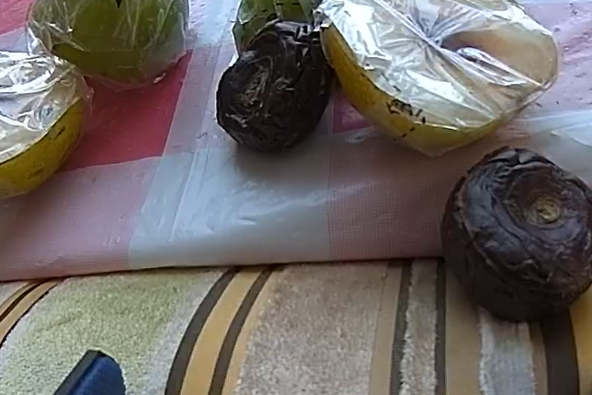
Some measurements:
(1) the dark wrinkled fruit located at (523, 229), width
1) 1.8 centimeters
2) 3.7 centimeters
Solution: 2) 3.7 centimeters
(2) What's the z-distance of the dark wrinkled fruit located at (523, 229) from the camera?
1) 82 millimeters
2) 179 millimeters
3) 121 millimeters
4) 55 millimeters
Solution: 3) 121 millimeters
